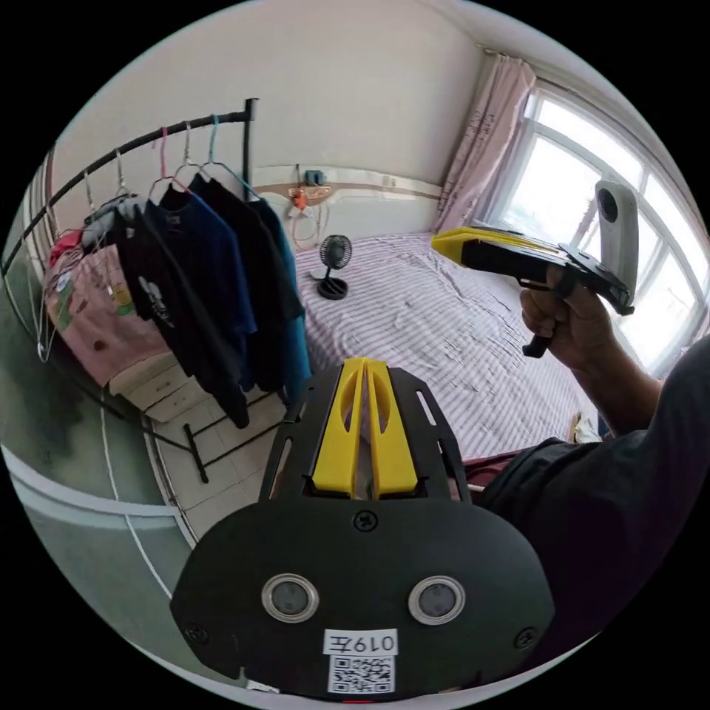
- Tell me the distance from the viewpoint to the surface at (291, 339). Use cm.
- ~55.7 cm.
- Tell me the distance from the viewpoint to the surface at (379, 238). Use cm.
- ~178.8 cm.
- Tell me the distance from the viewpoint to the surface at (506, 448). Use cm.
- ~79.5 cm.
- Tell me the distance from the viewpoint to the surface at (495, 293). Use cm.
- ~175.4 cm.
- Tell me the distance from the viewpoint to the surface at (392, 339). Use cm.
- ~107.7 cm.
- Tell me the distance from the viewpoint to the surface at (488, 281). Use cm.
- ~187.6 cm.
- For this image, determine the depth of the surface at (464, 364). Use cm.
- ~108.2 cm.
